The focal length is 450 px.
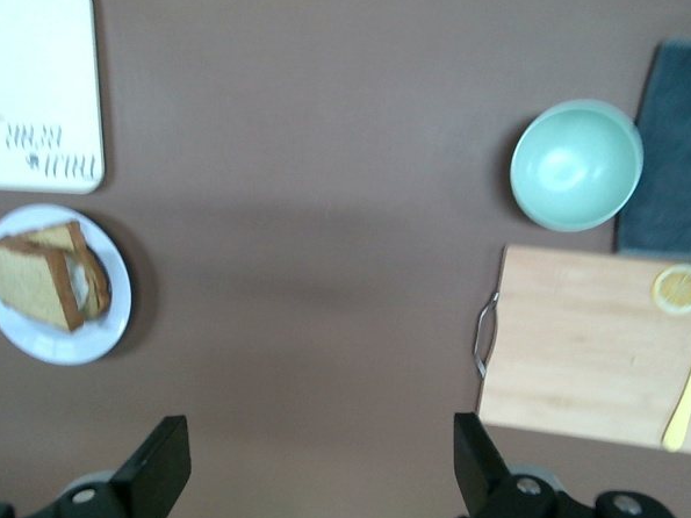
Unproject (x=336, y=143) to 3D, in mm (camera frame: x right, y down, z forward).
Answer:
(-11, -142, 551)

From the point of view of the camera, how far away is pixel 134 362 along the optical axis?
2.147 feet

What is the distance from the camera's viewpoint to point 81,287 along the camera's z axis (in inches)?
23.41

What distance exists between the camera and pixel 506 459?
0.599 metres

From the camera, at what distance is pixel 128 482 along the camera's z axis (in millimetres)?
114

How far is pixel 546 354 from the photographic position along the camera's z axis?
0.559 meters

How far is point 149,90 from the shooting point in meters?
0.570

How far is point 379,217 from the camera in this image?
563 millimetres

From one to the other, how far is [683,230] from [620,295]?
102 mm

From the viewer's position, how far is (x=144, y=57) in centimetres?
56.3

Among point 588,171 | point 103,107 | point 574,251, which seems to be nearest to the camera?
point 588,171

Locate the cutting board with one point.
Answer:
(588, 349)

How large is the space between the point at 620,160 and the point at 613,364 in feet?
0.818

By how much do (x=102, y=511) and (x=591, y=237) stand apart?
56.5 cm

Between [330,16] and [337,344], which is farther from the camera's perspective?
[337,344]

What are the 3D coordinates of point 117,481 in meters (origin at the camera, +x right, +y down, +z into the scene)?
(-0.058, 0.057, 0.115)

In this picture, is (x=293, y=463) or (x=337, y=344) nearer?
(x=337, y=344)

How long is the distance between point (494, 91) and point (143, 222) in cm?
47.7
